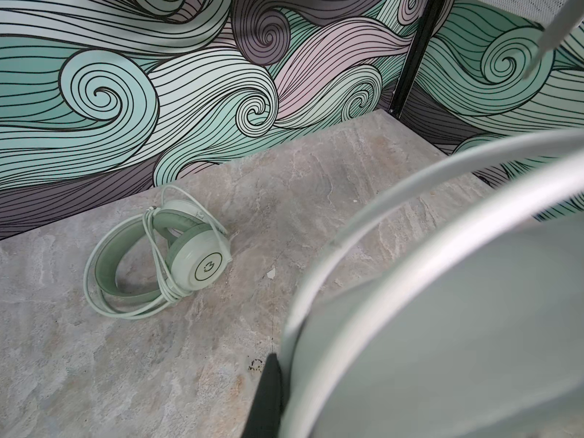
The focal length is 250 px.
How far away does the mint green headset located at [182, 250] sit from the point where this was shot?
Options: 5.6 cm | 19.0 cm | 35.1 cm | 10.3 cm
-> 35.1 cm
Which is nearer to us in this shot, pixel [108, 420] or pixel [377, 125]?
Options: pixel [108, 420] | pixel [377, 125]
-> pixel [108, 420]
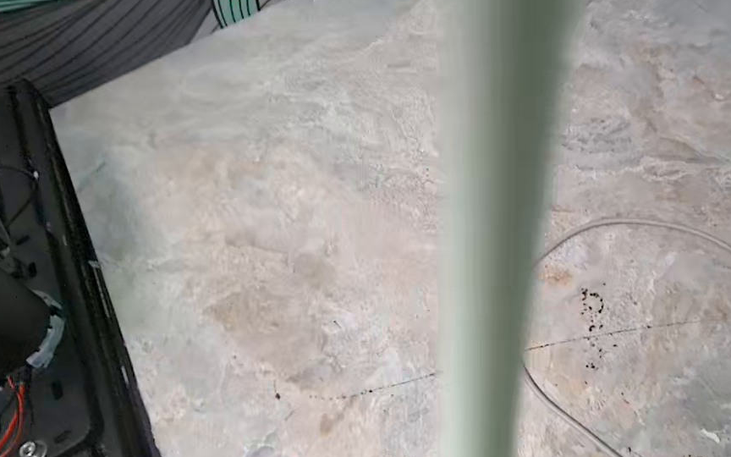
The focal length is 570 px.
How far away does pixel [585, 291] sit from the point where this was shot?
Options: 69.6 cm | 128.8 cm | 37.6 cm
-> 37.6 cm
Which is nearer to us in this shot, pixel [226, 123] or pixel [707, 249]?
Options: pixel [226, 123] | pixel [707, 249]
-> pixel [707, 249]
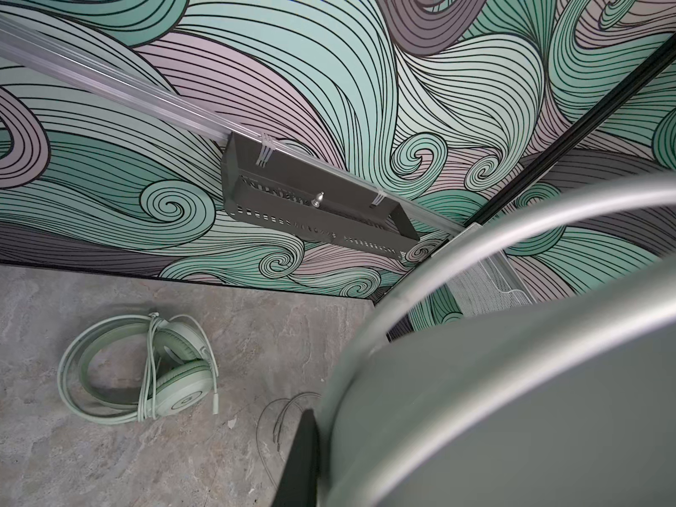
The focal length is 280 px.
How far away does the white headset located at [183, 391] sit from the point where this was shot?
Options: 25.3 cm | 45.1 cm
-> 45.1 cm
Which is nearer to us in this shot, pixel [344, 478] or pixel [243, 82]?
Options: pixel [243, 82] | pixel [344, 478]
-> pixel [344, 478]
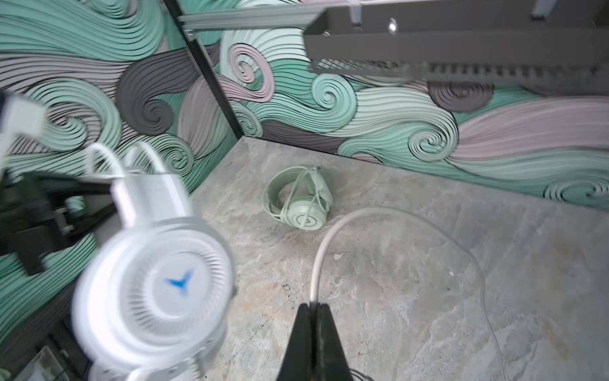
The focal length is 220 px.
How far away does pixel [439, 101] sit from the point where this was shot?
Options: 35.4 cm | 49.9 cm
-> 49.9 cm
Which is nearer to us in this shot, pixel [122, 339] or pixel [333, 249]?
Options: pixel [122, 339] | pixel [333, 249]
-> pixel [122, 339]
